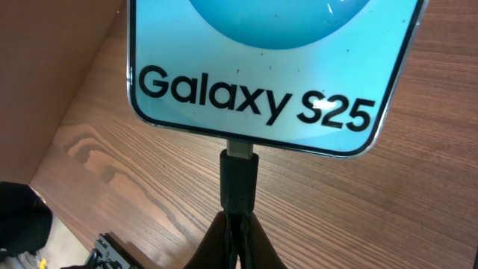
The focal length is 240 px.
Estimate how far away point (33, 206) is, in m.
1.781
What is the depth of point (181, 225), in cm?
44.3
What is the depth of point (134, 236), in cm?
48.3
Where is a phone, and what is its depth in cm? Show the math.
Pixel: (264, 72)
Opposite edges: (128, 78), (398, 78)
Span in the image = 398 - 128 = 270 px
Actual span ≈ 7.0 cm
Depth = focal length * actual span / span in the image = 240 * 7.0 / 270 = 6.2 cm
